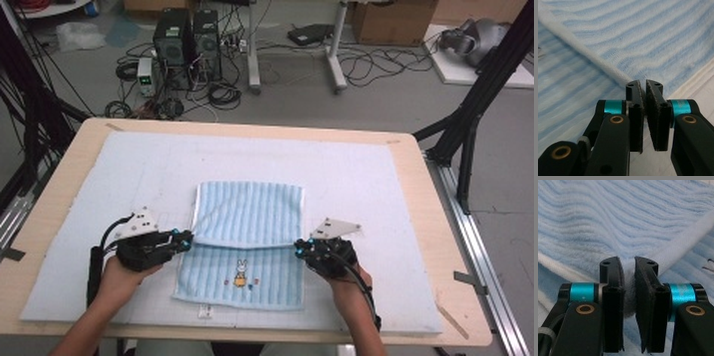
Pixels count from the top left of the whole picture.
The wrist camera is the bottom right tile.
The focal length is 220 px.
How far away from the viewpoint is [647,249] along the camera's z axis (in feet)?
0.643

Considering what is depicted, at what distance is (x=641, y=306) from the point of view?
0.295 ft

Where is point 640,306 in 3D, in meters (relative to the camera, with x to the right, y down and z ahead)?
(0.006, 0.016, 0.091)

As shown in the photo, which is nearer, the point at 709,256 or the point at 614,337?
the point at 614,337

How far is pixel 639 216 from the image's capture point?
0.233 m

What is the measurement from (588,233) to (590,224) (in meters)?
0.012

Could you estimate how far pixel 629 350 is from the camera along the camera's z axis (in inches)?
5.35

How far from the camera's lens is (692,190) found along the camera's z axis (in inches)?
11.15

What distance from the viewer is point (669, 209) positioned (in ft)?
0.824

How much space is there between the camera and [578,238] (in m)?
0.177

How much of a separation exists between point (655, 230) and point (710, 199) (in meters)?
0.098

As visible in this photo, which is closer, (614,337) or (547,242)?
(614,337)

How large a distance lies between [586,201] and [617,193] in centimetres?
5.3

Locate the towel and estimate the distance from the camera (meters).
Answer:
[604, 210], 0.220 meters

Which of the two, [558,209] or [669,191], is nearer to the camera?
[558,209]

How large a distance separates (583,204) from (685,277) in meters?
0.117

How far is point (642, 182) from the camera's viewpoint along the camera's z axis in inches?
10.91

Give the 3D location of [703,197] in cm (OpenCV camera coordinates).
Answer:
(9.4, -8.7, 27.3)
